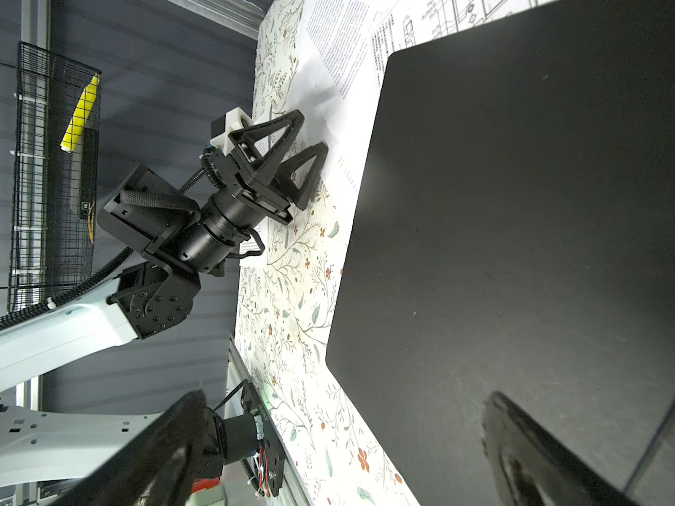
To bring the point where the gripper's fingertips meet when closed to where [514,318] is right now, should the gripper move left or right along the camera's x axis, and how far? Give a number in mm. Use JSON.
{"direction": "right", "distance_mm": 96}

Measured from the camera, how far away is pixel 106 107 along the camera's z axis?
573 mm

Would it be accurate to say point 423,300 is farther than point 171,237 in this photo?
No

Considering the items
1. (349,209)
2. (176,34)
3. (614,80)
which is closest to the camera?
(614,80)

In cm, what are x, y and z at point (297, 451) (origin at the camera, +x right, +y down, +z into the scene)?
(-5.4, 25.1, 39.2)

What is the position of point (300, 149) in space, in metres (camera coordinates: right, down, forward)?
(-0.054, -0.144, 0.417)

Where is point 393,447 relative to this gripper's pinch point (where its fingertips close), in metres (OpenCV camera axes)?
(0.044, 0.099, 0.136)

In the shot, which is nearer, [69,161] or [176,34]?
[69,161]

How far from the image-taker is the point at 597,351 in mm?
123

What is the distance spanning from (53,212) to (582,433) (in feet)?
2.56

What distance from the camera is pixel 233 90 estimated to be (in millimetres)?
680

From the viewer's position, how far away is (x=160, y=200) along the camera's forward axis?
28.9cm

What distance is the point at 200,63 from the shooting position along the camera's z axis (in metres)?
0.64

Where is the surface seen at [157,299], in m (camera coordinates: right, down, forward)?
(-0.194, 0.047, 0.313)

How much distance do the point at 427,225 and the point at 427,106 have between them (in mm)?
86

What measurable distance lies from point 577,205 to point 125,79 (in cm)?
76.8

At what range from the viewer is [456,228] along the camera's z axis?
0.616ft

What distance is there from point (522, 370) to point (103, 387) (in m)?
0.82

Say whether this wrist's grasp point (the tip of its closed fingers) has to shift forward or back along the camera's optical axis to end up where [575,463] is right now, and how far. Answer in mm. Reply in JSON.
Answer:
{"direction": "back", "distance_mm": 31}

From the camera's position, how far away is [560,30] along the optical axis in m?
0.14

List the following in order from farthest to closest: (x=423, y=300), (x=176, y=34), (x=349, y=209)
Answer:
(x=176, y=34)
(x=349, y=209)
(x=423, y=300)

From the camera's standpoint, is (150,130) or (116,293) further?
(150,130)

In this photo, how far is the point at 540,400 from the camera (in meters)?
0.14

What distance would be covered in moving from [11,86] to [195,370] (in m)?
0.63

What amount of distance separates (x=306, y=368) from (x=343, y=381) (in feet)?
0.30

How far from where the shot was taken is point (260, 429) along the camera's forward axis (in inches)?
19.13

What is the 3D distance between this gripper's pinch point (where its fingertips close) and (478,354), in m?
0.12
